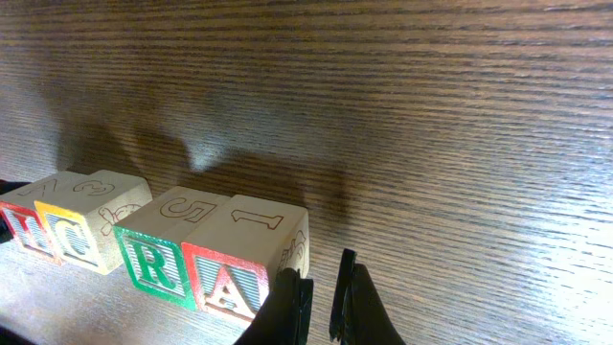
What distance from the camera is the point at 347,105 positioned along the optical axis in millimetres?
89

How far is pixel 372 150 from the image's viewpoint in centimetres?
9.2

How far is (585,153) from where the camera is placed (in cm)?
7.2

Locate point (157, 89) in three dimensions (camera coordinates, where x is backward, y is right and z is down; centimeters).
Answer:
(-11.3, -5.4, -3.0)

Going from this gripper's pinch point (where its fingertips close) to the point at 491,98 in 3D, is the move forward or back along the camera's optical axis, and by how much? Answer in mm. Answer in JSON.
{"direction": "back", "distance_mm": 20}

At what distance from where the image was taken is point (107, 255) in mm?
123

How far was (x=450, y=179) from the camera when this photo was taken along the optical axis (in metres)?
0.086

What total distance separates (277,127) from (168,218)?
5.0cm

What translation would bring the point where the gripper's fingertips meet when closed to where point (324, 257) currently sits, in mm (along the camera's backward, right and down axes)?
(-21, 8, -3)

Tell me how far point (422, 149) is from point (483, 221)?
2.7 centimetres

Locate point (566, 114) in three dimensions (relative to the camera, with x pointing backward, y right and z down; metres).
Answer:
(-0.070, 0.060, -0.013)

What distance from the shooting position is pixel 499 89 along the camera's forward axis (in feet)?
0.241

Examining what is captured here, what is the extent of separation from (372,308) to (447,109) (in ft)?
0.170

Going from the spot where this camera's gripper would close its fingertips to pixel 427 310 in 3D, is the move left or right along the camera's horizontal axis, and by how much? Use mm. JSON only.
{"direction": "right", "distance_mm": 43}

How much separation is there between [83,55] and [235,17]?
7.2 centimetres

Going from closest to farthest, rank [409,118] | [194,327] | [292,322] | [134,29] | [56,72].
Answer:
[292,322], [409,118], [134,29], [56,72], [194,327]

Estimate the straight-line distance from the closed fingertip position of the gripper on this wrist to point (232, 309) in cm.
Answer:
2.4

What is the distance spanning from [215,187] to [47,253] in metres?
0.085

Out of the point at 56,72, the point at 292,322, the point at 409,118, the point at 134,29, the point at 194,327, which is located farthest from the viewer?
the point at 194,327

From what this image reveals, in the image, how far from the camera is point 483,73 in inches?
2.89

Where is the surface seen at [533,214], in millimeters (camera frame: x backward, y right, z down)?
(-82, 61, 11)

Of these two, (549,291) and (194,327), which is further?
(194,327)

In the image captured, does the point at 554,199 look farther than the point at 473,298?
No

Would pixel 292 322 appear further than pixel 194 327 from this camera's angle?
No

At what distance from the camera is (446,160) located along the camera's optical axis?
8.5cm

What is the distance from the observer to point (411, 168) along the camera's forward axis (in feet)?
0.293

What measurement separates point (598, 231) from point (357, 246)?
0.210 ft
